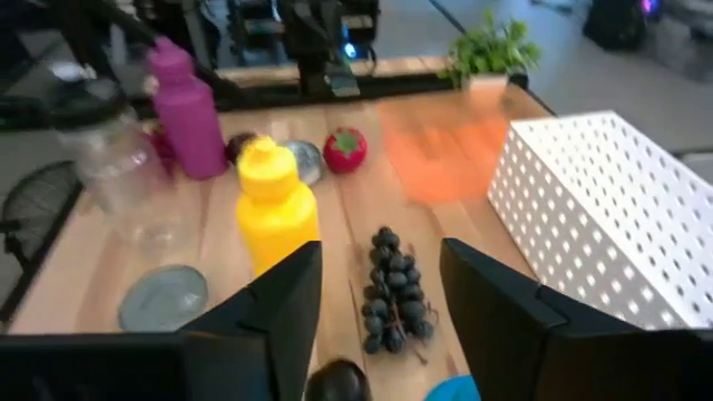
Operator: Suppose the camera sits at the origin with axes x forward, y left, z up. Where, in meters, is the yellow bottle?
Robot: [0.303, 0.066, -0.008]
